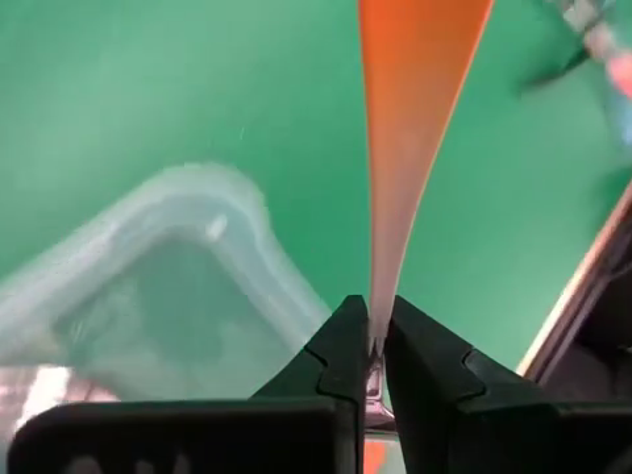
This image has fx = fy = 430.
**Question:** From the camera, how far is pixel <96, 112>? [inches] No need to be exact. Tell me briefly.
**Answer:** From the viewpoint of this photo, pixel <96, 112> is 8 inches away.

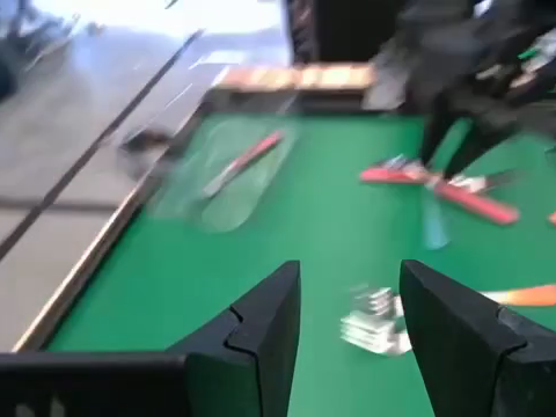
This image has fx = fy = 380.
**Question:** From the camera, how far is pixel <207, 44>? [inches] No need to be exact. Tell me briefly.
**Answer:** From the viewpoint of this photo, pixel <207, 44> is 124 inches away.

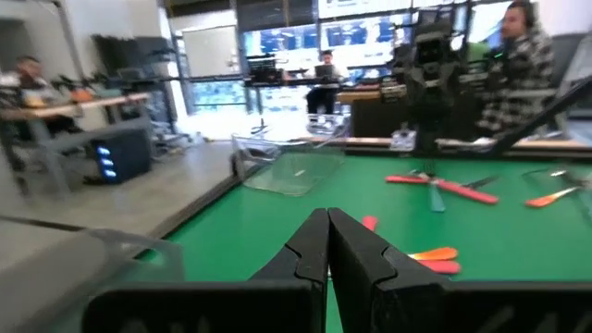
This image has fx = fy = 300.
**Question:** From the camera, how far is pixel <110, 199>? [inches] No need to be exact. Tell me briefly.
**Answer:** From the viewpoint of this photo, pixel <110, 199> is 107 inches away.

